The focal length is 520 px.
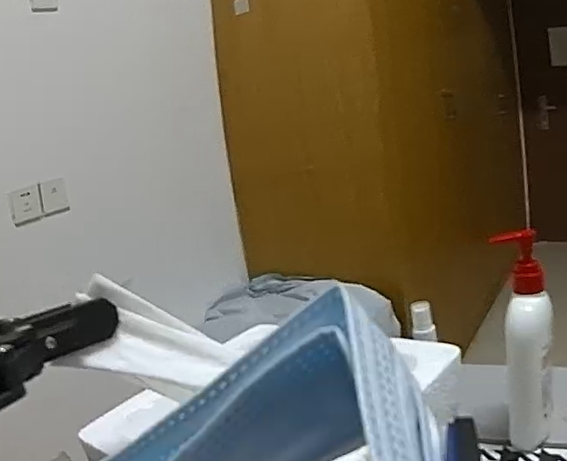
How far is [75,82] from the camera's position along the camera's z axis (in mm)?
1300

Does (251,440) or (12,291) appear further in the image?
(12,291)

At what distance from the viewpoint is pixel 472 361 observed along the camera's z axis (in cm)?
209.5

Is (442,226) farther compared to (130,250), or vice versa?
(442,226)

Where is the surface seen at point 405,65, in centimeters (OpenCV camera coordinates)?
(38.1, -55.4, 164.6)

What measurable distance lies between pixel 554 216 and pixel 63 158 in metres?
3.429

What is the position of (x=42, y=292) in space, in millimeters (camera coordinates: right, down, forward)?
(-618, 131, 1214)

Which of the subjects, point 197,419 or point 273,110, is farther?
point 273,110

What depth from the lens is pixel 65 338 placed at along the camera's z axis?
0.204 meters

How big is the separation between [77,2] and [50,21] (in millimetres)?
106

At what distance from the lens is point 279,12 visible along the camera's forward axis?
158.4 cm

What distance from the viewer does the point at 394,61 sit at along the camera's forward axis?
1.575 m

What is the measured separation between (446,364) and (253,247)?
62.69 inches

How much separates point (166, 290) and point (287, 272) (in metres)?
0.447

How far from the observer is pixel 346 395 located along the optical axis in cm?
11.1

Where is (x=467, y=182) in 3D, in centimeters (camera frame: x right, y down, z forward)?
(82.3, -22.9, 226.1)

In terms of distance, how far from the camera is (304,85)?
1591 mm

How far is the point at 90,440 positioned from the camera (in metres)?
0.275

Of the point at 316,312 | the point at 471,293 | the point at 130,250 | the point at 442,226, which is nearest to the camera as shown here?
the point at 316,312

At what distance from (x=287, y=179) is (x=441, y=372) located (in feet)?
4.770

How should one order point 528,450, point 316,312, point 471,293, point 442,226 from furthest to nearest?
point 471,293 > point 442,226 > point 528,450 > point 316,312

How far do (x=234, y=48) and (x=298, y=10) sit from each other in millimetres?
275

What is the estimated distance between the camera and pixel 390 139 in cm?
153.4
